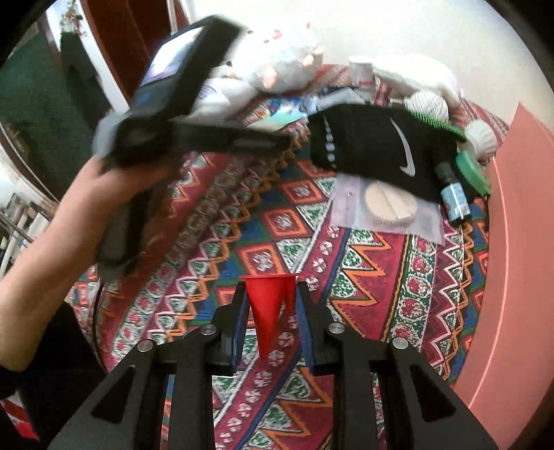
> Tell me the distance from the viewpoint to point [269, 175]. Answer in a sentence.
I'd estimate 0.229 metres.
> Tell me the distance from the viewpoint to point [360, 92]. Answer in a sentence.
I'd estimate 0.315 metres.
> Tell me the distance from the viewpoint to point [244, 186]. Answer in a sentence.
I'd estimate 0.227 metres.
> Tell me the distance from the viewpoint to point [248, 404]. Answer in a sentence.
I'd estimate 0.115 metres.
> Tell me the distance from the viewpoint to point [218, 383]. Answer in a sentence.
I'd estimate 0.127 metres.
